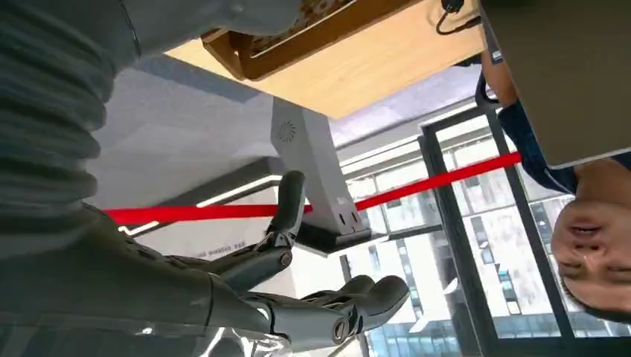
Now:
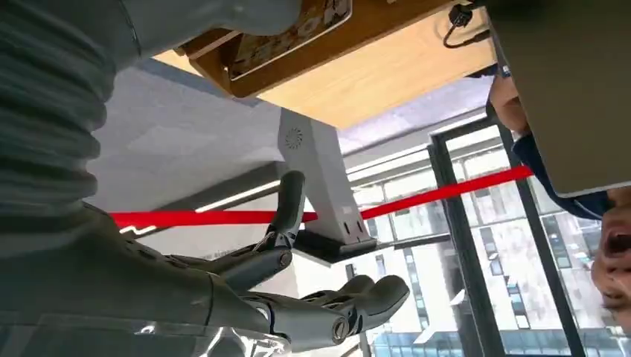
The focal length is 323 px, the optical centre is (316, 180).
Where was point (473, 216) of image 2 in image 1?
[464, 205]
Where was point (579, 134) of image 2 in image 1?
[568, 110]
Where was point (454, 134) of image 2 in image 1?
[443, 124]
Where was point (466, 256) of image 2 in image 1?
[459, 246]
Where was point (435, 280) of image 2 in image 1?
[428, 270]
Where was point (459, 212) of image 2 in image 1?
[450, 202]
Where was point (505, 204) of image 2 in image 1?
[494, 193]
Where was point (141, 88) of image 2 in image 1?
[130, 85]
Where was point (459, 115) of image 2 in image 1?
[448, 106]
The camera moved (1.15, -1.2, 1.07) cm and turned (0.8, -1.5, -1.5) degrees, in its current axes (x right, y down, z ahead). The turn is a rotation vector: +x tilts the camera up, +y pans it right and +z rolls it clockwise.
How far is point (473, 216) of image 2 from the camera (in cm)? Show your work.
In image 1: (464, 205)
Lens distortion: small
Without the rotation = (464, 205) rotated by (-0.8, 1.5, 1.5) degrees = (474, 214)
Shift in y = 214 - 216 = -2 px, too small to triangulate
Depth by eye ≈ 341.1 cm
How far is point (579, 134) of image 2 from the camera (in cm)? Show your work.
In image 1: (568, 110)
Lens distortion: small
Without the rotation = (568, 110) rotated by (-0.8, 1.5, 1.5) degrees = (583, 120)
Shift in y = 120 - 134 = -14 px
Pixels from centre = 120 - 180 = -60 px
Depth = (focal length * move down - pixels from centre * move ahead) / shift = (323 * (-1.2) - (-60) * 1.07) / (-14) = (-387.6 - (-64.2)) / (-14) = -323.4 / (-14) = 23.1 cm
